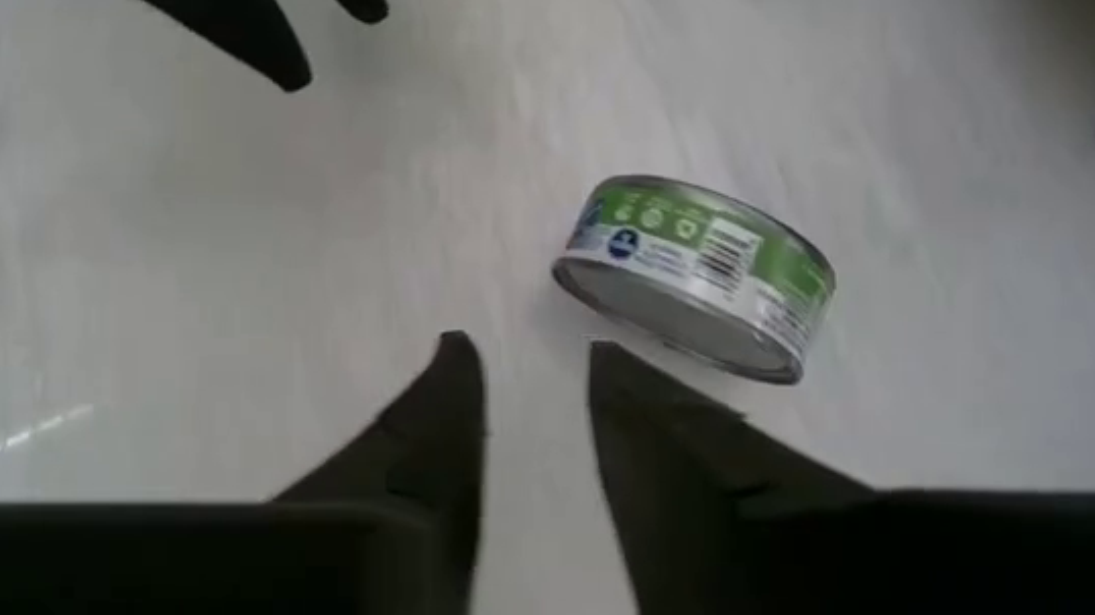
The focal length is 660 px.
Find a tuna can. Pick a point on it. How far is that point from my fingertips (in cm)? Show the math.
Where the fingertips would meet: pixel (541, 362), depth ≈ 10.9 cm
Tuna can: pixel (682, 261), depth ≈ 18.4 cm
Ahead = object depth - fingertip depth = 18.4 - 10.9 = 7.5 cm
Right of the fingertips ≈ 4.7 cm
Down from the fingertips ≈ -1.5 cm
Straight-line distance = √(ahead² + right² + down²) = √(7.5² + 4.7² + (-1.5)²) = 9.0 cm
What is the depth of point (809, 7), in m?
0.280
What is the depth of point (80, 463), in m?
0.278
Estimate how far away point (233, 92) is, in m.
0.307
